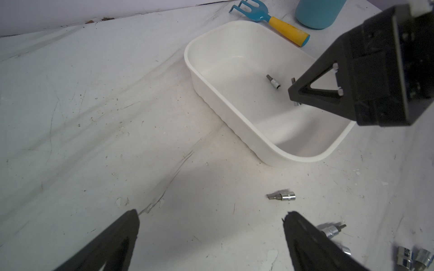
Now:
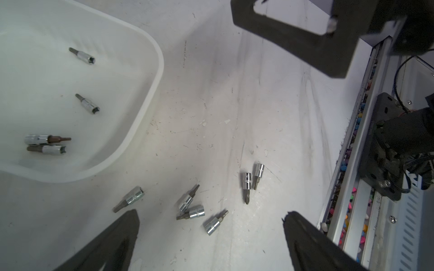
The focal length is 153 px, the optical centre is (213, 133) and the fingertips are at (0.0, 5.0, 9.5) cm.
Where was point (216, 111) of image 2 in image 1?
[373, 168]
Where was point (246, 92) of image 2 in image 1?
[412, 166]
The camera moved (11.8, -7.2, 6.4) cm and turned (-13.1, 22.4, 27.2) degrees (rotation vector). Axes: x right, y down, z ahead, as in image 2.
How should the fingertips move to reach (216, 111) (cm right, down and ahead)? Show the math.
In image 1: (373, 168)
Lens distortion: small
Without the rotation = (373, 168) rotated by (13.1, -22.4, -27.2) degrees = (276, 82)
Shift in x = 276 - 216 = 60 px
Pixels from centre = 276 - 213 = 63 px
Depth = (focal length * move right - pixels from centre * move ahead) / shift = (153 * 11.8 - 63 * 6.4) / 60 = (1805.4 - 403.2) / 60 = 1402.2 / 60 = 23.4 cm
Right of the camera: about 0.5 cm
Down from the camera: about -3.2 cm
Offset = (right, down, depth) - fingertips = (0.5, -3.2, 23.4) - (0.0, 5.0, 9.5) = (0.5, -8.2, 13.9) cm
If I closed now, would that point be between the fingertips? no
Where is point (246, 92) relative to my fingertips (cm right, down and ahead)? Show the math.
In image 1: (412, 166)
Lens distortion: small
Without the rotation = (412, 166) rotated by (13.1, -22.4, -27.2) degrees = (295, 70)
Shift in x = 295 - 246 = 49 px
Pixels from centre = 295 - 213 = 82 px
Depth = (focal length * move right - pixels from centre * move ahead) / shift = (153 * 11.8 - 82 * 6.4) / 49 = (1805.4 - 524.8) / 49 = 1280.6 / 49 = 26.1 cm
Right of the camera: about 5.7 cm
Down from the camera: about -6.6 cm
Offset = (right, down, depth) - fingertips = (5.7, -6.6, 26.1) - (0.0, 5.0, 9.5) = (5.7, -11.6, 16.6) cm
If I closed now, would that point be between the fingertips? no
